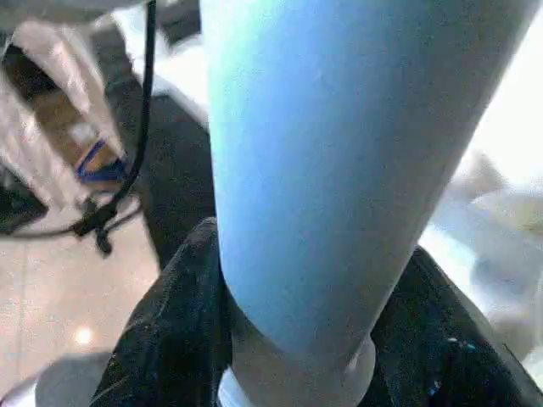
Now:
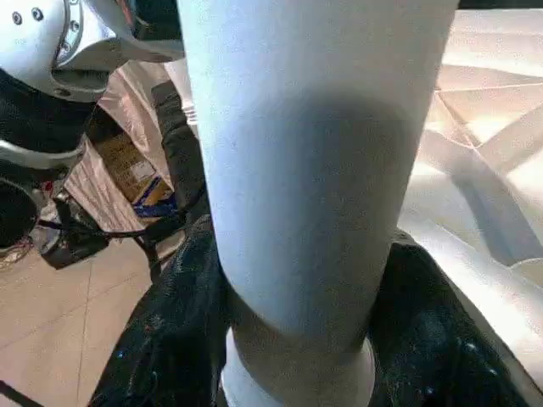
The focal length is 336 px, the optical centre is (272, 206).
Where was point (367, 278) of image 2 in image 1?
on the gripper
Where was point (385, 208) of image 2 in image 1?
on the gripper
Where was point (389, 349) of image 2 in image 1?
on the gripper
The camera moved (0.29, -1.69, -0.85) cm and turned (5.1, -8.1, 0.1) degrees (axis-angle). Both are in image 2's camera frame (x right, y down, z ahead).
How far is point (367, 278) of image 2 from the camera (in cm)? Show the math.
In image 1: it moves with the camera, so can't triangulate
Depth by eye ≈ 7.3 cm
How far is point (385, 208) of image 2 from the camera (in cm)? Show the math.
In image 1: it moves with the camera, so can't triangulate
Depth by eye ≈ 6.4 cm
